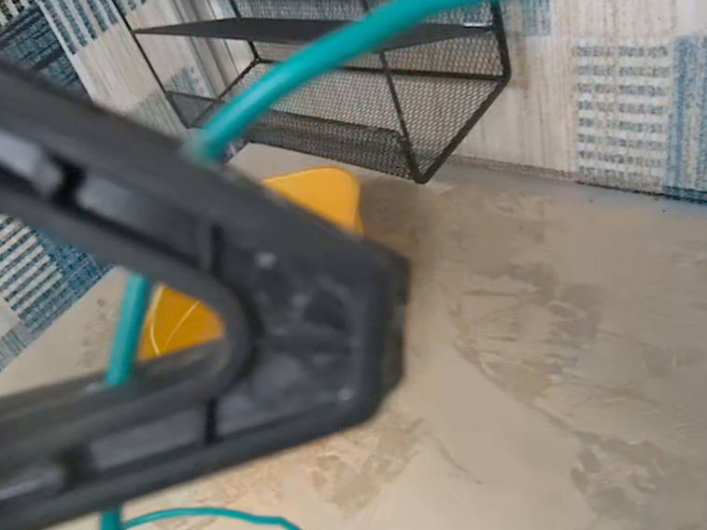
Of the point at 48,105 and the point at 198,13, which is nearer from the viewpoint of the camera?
the point at 48,105

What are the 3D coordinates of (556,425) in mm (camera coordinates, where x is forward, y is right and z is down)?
(401, 116, 92)

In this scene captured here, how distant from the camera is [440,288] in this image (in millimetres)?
512

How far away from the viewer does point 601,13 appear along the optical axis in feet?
1.607

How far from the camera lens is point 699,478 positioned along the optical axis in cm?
35.9

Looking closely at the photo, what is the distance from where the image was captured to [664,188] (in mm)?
540

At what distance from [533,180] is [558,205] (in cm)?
5.1

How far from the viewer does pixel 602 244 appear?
49.7 cm

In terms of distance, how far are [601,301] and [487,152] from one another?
210mm

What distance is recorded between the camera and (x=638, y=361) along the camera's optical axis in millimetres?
419

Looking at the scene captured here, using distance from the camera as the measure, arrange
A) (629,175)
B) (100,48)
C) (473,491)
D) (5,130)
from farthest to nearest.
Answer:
(100,48), (629,175), (473,491), (5,130)

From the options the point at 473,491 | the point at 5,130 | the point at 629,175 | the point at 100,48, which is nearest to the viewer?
the point at 5,130

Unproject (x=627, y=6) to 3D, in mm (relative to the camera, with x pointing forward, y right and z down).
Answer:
(478, 179, -163)

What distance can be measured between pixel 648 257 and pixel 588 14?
0.550 feet

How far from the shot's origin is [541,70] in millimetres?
545

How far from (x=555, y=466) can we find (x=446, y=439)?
0.063 metres

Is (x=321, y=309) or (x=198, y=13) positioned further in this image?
(x=198, y=13)

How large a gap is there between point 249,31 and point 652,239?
351 millimetres

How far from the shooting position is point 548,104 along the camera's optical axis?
558 millimetres

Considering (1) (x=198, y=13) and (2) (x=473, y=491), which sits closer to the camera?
(2) (x=473, y=491)

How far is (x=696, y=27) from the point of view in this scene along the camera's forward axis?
0.460m

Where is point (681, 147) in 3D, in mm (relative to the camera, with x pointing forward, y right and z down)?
(514, 231, -78)

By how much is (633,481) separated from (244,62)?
22.41 inches
